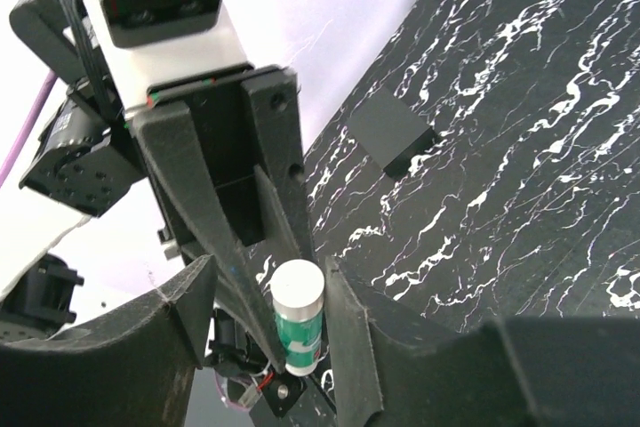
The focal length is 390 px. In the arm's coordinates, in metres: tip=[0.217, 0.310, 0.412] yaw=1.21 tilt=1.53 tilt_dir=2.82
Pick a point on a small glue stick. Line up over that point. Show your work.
Small glue stick: pixel (299, 275)
Where the gripper would land: (533, 407)
Offset right in the image ≈ 0.012 m, after correcting for the viewing angle (in raw pixels, the point is left of the landing spot)
Offset up in the image ≈ -0.008 m, after correcting for the viewing angle (in raw pixels, the point is above the landing spot)
Image right, in the arm's axes = (cos(yaw), sin(yaw)) = (cos(1.21), sin(1.21)) = (0.353, 0.936)
Image up, in the arm's axes = (-sin(yaw), cos(yaw)) = (-0.936, 0.353)
Move = offset right * image right + offset up * image up = 0.012 * (0.353, 0.936) + (-0.008) * (-0.936, 0.353) = (0.012, 0.008) m
New position = tip + move = (0.217, 0.310) + (0.012, 0.008) = (0.229, 0.318) m
Length of the move = sqrt(0.012^2 + 0.008^2) = 0.014 m
Lined up before moving (within 0.02 m)? 0.014 < 0.02, so yes
